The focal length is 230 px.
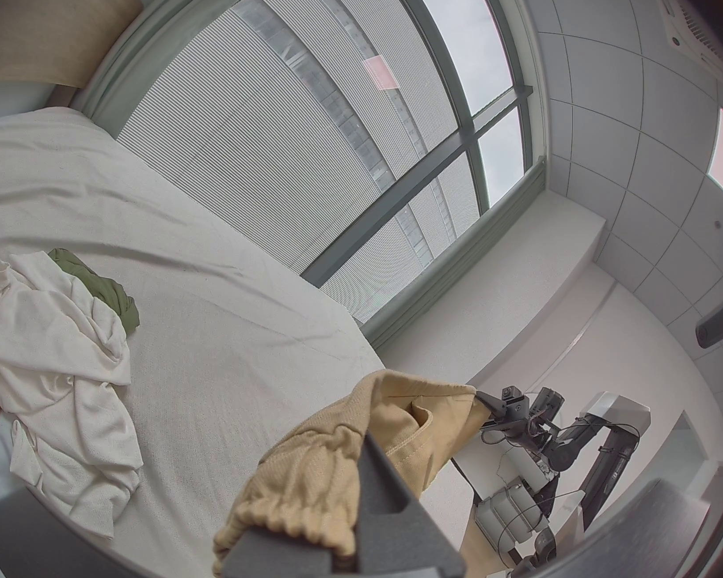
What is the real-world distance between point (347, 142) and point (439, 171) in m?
0.672

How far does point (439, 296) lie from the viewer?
7.289 ft

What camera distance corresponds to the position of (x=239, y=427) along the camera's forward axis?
27.7 cm

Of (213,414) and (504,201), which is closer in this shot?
(213,414)

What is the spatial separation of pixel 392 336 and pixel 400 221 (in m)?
1.082

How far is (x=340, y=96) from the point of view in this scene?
0.999m

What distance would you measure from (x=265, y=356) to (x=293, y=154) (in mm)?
1049

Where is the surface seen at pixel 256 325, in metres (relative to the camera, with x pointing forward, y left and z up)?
(0.536, 0.263, -0.091)

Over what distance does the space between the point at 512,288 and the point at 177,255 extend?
7.915 ft

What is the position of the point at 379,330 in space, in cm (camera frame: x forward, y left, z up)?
(201.9, -16.6, -36.6)

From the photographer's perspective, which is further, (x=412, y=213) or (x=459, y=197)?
(x=459, y=197)

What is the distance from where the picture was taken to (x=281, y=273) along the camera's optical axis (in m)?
1.065

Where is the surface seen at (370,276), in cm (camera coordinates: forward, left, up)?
(177.4, -7.1, 9.7)

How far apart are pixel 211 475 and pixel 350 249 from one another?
1.389m

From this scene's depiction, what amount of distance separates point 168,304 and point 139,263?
0.358 ft

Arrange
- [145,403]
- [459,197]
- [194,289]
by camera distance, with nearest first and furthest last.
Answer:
1. [145,403]
2. [194,289]
3. [459,197]

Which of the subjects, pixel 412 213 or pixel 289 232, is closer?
pixel 289 232

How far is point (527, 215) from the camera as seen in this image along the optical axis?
218.1 centimetres

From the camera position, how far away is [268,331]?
0.563m

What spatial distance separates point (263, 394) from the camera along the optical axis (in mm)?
378

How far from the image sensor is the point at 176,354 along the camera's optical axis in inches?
10.77

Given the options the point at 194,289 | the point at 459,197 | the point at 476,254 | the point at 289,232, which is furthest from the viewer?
the point at 476,254

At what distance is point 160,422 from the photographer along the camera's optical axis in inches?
7.17
